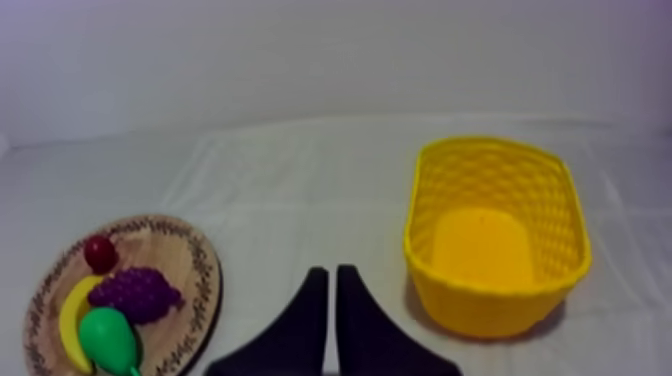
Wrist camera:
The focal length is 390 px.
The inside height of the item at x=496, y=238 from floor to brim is 0.10 meters.
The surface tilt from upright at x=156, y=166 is 90°.
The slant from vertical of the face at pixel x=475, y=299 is 6°.
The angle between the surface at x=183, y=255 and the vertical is 81°.
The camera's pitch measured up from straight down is 49°.
